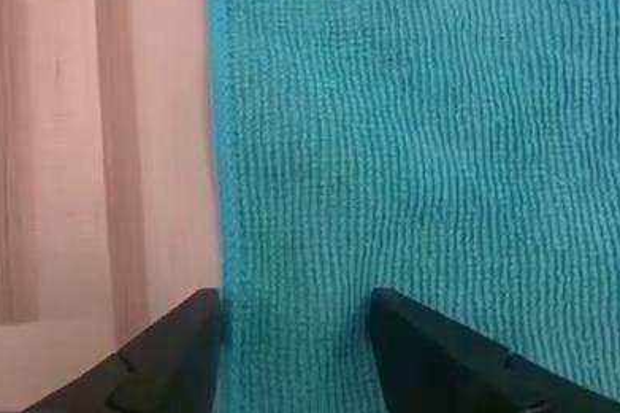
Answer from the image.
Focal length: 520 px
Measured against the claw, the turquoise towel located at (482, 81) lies right.
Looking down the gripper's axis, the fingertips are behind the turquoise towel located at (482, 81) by 0.7 in.
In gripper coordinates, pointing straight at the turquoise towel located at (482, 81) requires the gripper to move up.
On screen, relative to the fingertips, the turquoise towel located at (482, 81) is higher.
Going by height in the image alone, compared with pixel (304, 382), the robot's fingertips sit higher.
